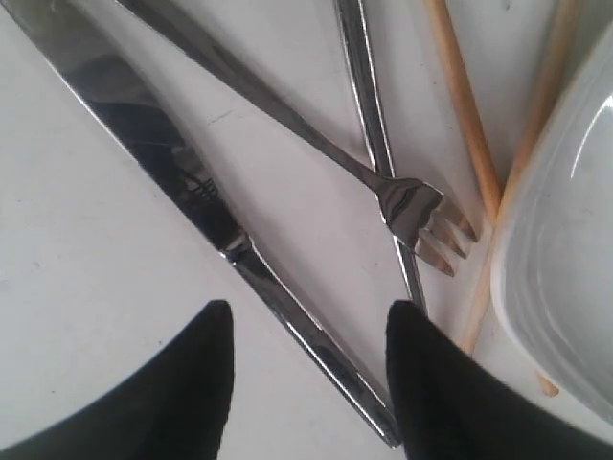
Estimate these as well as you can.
How far away from the viewer does the fork near <287, 120> sit in cm? Number only. -> 15.6
How far does the camera sit from the knife near <163, 163> in cm? Number only. -> 14.6
Taking depth into account, what's the distance between the fork near <287, 120> and the knife near <163, 163> in cm? Number only. -> 4.2
What distance separates the chopsticks near <465, 105> from the spot at pixel <302, 80> in cm? Number only. -> 6.2
I'd like to know the distance between the plate near <565, 240> and the spot at pixel <187, 333>. In cm, please. Number only. -> 16.1
Depth check: which is nearer the camera, the spot at pixel <529, 432> or the plate near <565, 240>? -> spot at pixel <529, 432>
How far does the spot at pixel <159, 123> lie from the point of view of this shot in cm? Number only. -> 14.3
